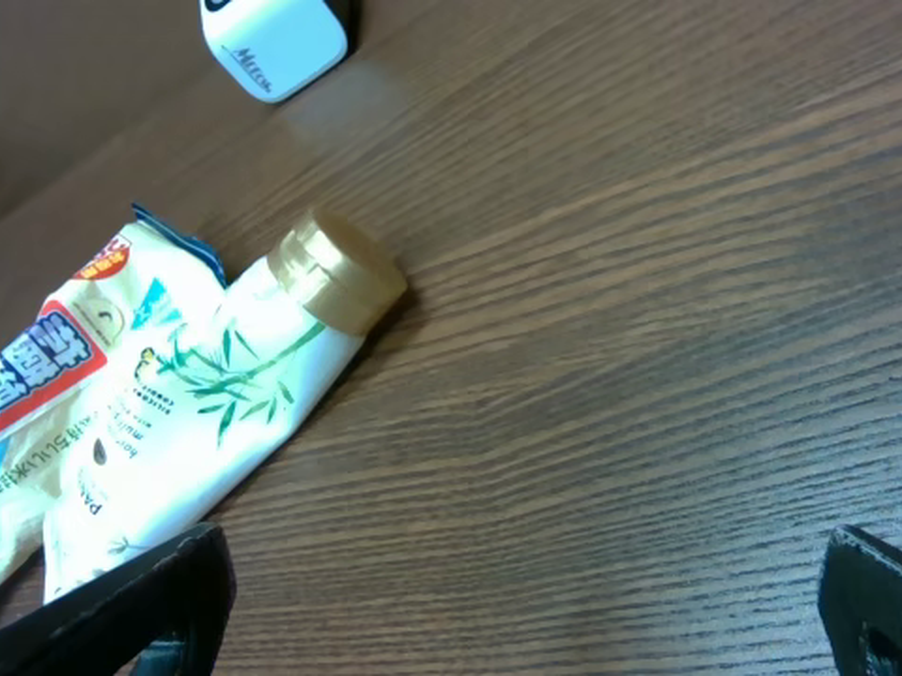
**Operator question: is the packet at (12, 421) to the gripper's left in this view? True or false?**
true

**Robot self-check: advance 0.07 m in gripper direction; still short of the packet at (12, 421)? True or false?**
true

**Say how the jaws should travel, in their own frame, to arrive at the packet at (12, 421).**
0.246 m to the left / 0.087 m down / 0.172 m forward

